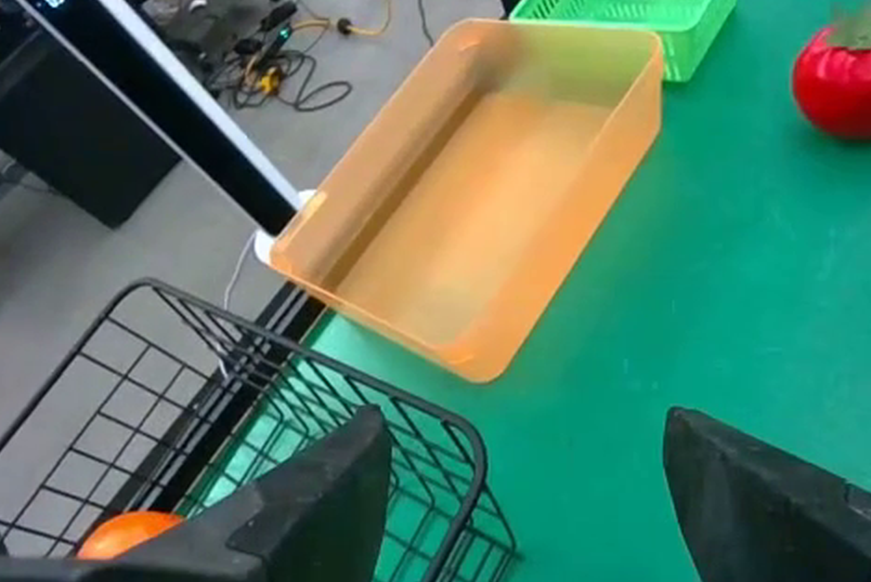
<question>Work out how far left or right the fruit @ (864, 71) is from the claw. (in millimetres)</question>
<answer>200 mm to the right.</answer>
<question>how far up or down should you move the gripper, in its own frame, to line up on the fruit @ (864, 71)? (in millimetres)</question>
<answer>75 mm up.</answer>
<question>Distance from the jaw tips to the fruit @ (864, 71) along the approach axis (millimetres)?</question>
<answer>255 mm.</answer>
